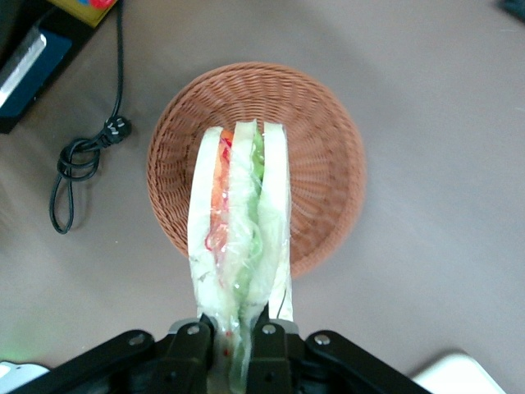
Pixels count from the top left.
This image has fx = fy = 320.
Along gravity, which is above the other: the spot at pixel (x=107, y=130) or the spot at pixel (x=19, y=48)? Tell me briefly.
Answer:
The one that's higher is the spot at pixel (x=19, y=48).
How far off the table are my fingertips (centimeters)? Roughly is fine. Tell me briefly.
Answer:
The fingertips are 32 centimetres off the table.
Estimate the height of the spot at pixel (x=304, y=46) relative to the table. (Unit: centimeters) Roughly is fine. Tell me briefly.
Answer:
Measured up from the table, the spot at pixel (x=304, y=46) is at 0 centimetres.
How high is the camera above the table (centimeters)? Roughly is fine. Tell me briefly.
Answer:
The camera is 47 centimetres above the table.
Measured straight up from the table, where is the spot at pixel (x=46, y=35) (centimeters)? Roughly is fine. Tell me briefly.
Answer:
Relative to the table, the height of the spot at pixel (x=46, y=35) is 9 centimetres.
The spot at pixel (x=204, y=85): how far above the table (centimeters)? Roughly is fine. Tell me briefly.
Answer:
Measured up from the table, the spot at pixel (x=204, y=85) is at 5 centimetres.
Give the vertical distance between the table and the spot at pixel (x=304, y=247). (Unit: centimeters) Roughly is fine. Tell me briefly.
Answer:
Measured up from the table, the spot at pixel (x=304, y=247) is at 4 centimetres.
